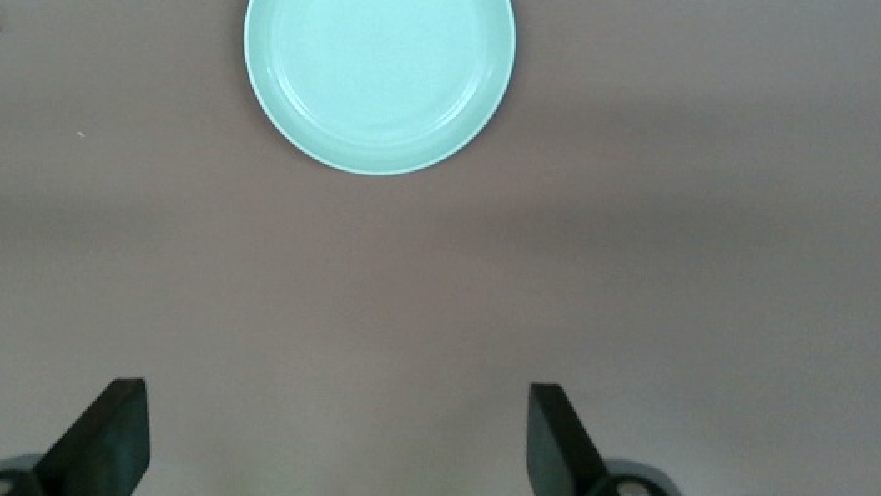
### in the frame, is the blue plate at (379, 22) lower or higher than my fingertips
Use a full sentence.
In the frame, the blue plate at (379, 22) appears higher than the fingertips.

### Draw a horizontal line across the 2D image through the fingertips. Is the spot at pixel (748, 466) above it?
No.

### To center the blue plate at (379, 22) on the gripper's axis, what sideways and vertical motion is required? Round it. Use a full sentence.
The alignment correction needed for the blue plate at (379, 22) in the gripper's own frame is 0.01 m right and 0.13 m up.

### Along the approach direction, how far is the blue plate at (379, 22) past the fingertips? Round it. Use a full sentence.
To be level with the blue plate at (379, 22), the gripper must still advance 0.34 m.

